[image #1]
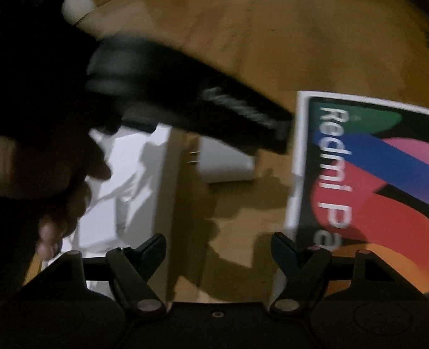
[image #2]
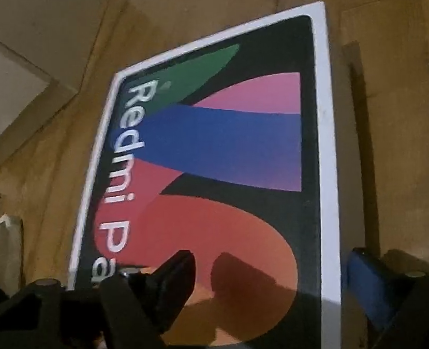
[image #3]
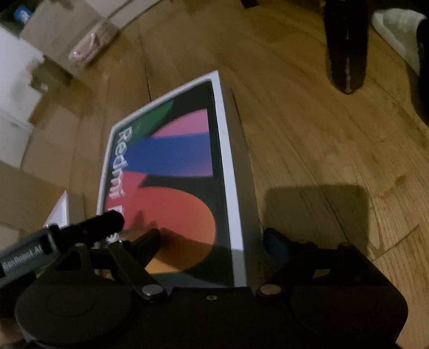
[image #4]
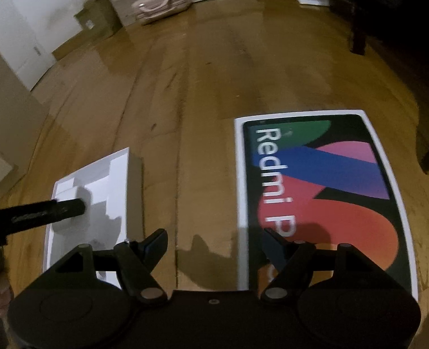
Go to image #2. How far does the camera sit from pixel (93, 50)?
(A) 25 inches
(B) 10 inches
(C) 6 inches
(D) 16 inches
(A)
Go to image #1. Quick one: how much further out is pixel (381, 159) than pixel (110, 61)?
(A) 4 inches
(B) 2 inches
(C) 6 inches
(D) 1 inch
(A)
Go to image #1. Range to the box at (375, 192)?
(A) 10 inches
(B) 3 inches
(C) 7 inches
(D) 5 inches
(C)
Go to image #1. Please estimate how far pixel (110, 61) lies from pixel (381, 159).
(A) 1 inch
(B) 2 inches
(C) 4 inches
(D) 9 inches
(D)
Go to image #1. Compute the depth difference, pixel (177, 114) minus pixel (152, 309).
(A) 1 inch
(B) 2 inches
(B)
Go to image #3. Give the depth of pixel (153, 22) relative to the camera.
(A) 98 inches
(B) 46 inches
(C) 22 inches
(C)
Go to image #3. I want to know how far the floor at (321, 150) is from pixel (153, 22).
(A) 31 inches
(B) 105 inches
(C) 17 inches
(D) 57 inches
(A)
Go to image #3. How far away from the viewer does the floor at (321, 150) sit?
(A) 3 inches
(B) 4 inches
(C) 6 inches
(C)
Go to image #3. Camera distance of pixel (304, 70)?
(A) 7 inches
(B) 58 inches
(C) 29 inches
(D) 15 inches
(A)
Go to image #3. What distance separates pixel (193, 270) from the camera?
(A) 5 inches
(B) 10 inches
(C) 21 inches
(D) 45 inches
(A)
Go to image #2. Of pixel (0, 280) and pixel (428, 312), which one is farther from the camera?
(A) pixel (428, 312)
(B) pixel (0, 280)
(B)
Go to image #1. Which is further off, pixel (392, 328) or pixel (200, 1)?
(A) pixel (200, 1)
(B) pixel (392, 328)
(A)
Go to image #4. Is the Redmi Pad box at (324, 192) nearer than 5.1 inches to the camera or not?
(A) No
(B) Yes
(A)
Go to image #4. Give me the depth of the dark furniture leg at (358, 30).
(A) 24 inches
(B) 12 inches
(B)
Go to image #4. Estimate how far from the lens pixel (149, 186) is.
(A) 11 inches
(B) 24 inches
(A)
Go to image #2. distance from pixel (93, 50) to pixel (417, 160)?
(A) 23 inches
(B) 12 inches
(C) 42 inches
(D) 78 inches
(A)
